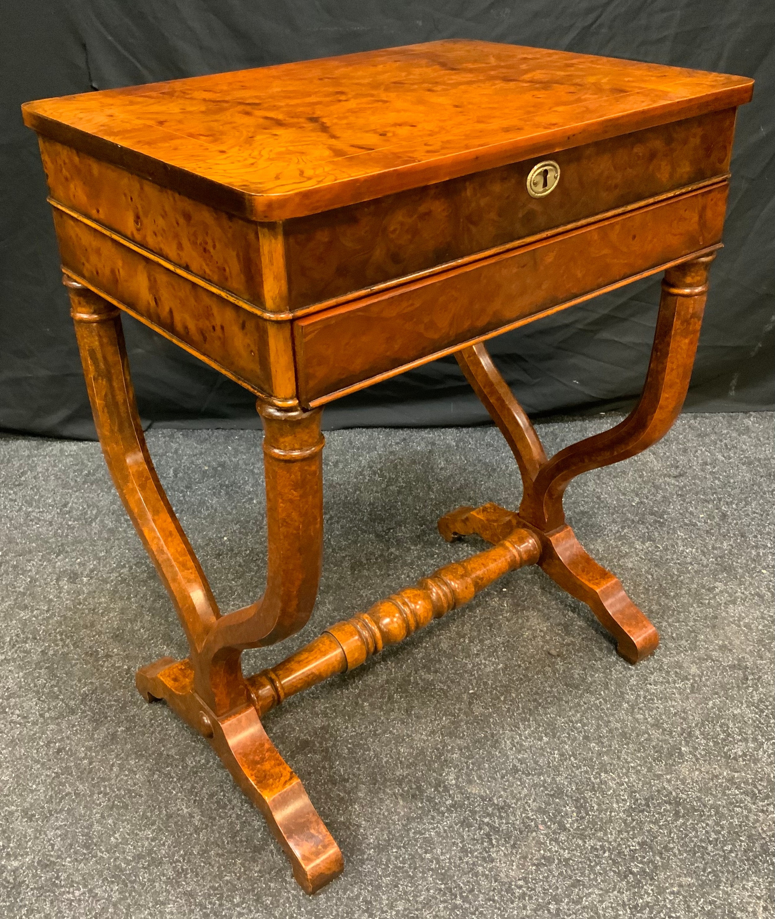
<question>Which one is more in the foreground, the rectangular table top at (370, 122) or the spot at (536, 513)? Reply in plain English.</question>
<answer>Between the rectangular table top at (370, 122) and the spot at (536, 513), the one that comes first in depth is the rectangular table top at (370, 122).</answer>
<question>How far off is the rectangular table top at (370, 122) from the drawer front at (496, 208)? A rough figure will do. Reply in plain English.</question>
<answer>The drawer front at (496, 208) and the rectangular table top at (370, 122) sit about 16 cm from each other.</answer>
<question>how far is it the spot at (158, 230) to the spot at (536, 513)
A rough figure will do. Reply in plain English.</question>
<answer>The Euclidean distance from the spot at (158, 230) to the spot at (536, 513) measures 79 cm.</answer>
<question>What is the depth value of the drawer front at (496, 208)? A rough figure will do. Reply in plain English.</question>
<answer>The camera's distance to the drawer front at (496, 208) comes out to 137 cm.</answer>
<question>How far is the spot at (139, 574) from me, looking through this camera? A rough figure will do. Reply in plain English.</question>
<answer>From where the picture was taken, the spot at (139, 574) is about 207 cm away.</answer>
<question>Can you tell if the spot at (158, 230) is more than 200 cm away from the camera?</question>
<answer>no</answer>
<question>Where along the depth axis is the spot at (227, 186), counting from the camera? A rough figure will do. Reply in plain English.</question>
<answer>From the lens, the spot at (227, 186) is about 122 cm away.</answer>
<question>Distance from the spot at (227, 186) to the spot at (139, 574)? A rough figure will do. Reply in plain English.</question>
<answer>The vector from the spot at (139, 574) to the spot at (227, 186) has a length of 96 cm.</answer>
